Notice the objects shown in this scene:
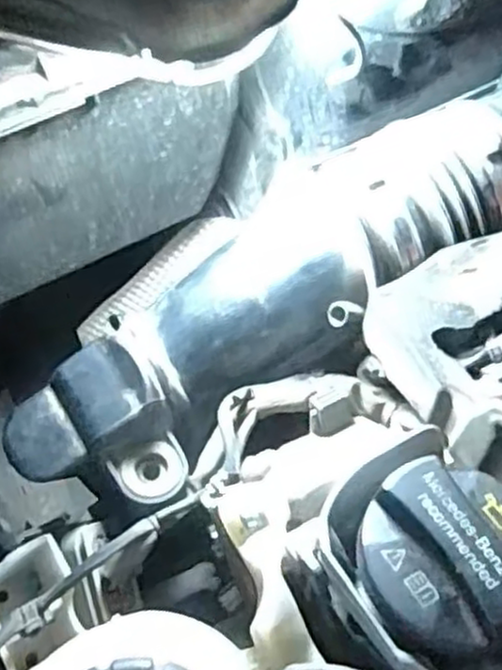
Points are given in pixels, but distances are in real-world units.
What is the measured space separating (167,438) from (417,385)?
0.107m

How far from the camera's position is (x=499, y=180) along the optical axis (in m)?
0.320

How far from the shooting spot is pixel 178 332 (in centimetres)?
31.1

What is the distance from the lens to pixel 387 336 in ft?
0.982

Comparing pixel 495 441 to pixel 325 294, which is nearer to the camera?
pixel 495 441

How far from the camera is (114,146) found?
1.166ft

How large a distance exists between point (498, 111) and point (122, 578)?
0.863 feet

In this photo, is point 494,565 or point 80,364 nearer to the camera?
point 494,565

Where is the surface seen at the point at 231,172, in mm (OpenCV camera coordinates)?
(-11, -97, 446)

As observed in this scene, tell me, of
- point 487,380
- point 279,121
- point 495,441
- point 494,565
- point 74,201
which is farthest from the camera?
point 279,121

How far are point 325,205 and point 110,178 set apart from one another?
0.119 metres

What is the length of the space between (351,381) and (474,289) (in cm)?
6.4

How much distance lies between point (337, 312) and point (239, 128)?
0.548 ft

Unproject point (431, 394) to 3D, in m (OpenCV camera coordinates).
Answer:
(0.071, 0.023, 0.284)

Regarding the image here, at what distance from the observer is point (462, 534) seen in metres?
0.225

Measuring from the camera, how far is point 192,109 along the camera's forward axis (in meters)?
0.364

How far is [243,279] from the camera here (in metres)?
0.313

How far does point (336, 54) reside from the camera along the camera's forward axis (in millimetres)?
381

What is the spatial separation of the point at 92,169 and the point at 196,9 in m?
0.146

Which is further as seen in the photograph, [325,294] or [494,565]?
[325,294]

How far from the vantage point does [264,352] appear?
0.319 m

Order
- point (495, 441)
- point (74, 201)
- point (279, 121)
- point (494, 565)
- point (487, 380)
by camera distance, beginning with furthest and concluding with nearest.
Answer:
1. point (279, 121)
2. point (74, 201)
3. point (487, 380)
4. point (495, 441)
5. point (494, 565)

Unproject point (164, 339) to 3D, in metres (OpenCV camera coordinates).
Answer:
(-0.036, 0.002, 0.313)
